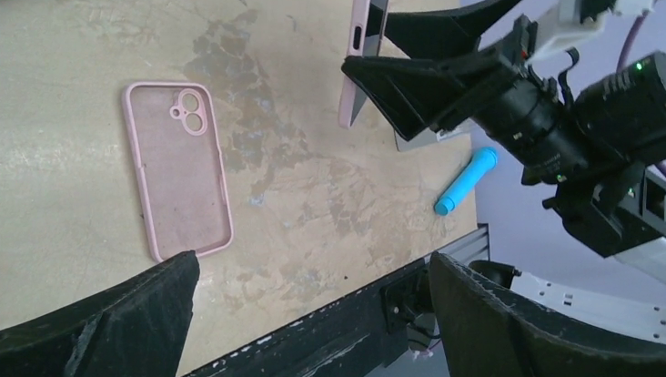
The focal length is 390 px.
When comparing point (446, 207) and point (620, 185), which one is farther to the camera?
point (446, 207)

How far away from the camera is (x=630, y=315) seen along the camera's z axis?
0.438 m

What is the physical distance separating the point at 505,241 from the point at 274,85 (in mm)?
620

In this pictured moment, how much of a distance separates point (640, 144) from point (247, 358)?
14.98 inches

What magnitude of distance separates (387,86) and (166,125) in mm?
189

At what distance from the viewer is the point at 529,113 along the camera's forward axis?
0.953ft

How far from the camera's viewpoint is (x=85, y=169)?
11.31 inches

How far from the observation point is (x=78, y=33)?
28.7 cm

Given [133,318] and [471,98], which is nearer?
[133,318]

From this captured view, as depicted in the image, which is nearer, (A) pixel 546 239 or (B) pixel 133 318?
(B) pixel 133 318

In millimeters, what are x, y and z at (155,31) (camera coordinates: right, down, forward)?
(-150, -132, 329)

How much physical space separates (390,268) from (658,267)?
1.048 feet

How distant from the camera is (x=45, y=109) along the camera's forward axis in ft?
0.889

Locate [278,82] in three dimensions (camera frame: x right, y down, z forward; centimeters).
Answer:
(-5.9, -11.6, 42.9)

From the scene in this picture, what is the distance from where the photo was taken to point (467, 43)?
0.334 m

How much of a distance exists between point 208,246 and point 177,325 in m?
0.243

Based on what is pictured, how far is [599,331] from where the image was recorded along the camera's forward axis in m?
0.076

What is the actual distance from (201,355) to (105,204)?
15.9cm

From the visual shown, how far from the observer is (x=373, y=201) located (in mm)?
551

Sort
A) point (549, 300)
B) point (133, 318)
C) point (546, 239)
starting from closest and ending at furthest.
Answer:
point (133, 318), point (549, 300), point (546, 239)

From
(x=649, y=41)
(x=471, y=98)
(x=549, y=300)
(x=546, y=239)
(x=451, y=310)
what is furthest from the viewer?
(x=546, y=239)

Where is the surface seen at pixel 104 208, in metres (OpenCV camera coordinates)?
(-0.174, 0.016, 0.296)

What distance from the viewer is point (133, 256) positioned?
31.1 cm
